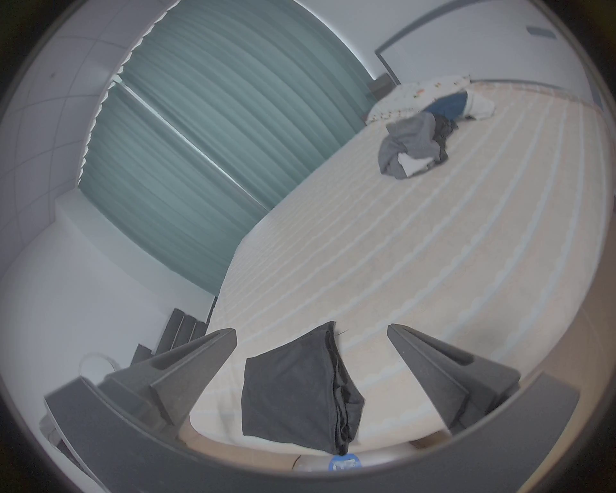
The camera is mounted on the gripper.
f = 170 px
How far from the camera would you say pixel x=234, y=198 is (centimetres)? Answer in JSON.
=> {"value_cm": 161.6}
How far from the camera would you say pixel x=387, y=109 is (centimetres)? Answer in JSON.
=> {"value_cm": 82.7}
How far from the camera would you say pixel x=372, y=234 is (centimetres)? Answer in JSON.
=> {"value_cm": 41.4}
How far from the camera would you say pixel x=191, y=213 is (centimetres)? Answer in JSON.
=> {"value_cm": 162.0}
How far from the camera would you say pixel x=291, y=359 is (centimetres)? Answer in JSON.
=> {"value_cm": 32.5}
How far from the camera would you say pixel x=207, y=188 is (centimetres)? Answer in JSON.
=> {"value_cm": 150.6}
